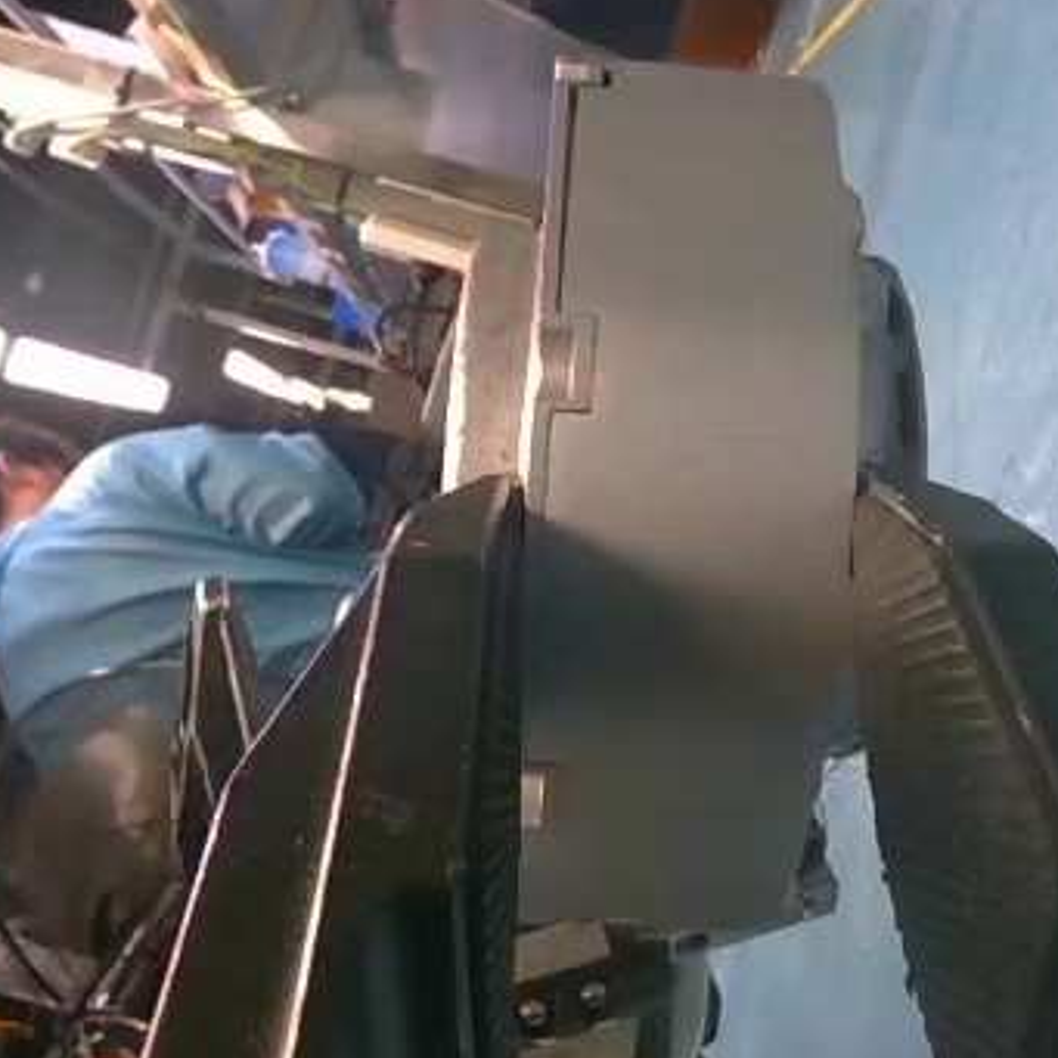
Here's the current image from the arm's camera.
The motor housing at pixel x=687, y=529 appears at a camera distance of 3.7 inches.
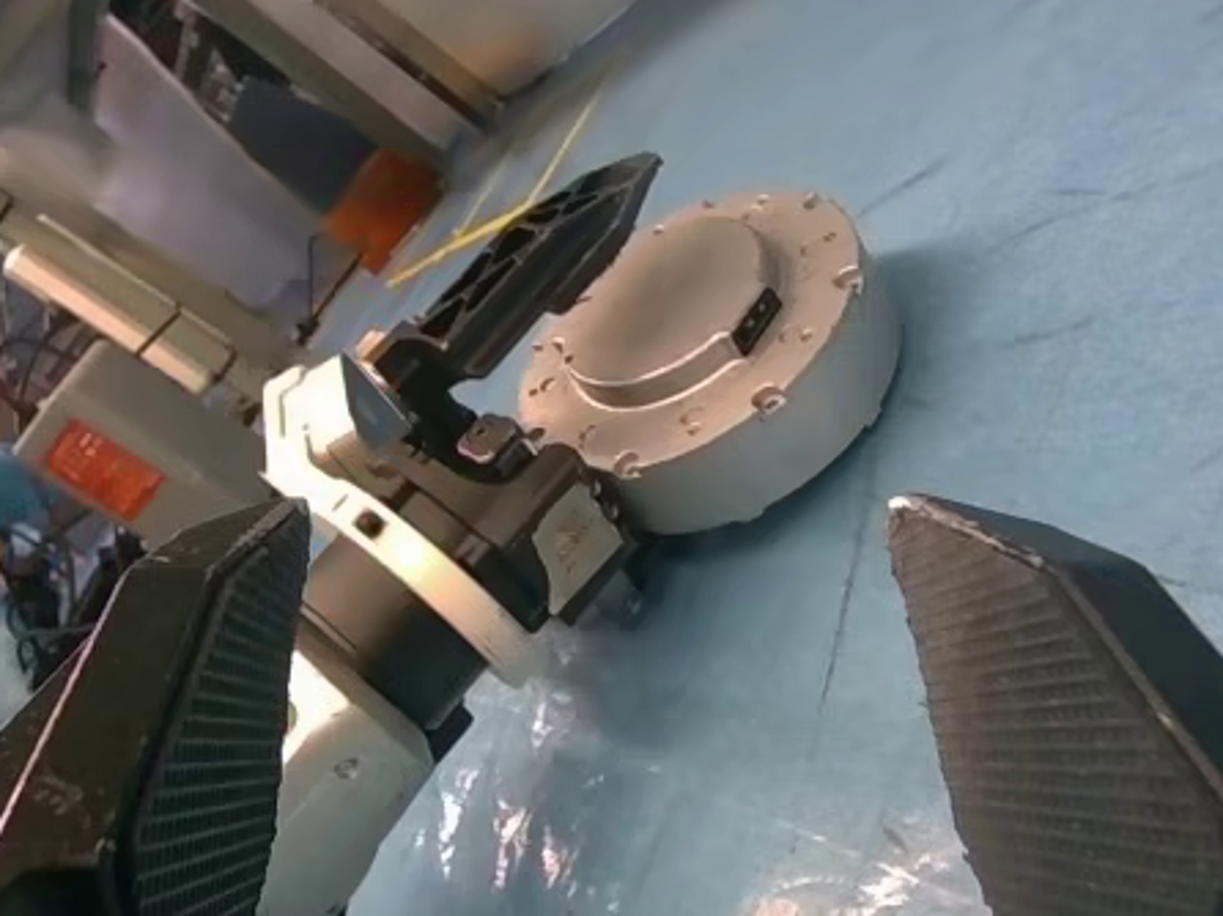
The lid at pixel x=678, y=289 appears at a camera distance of 10.6 inches.
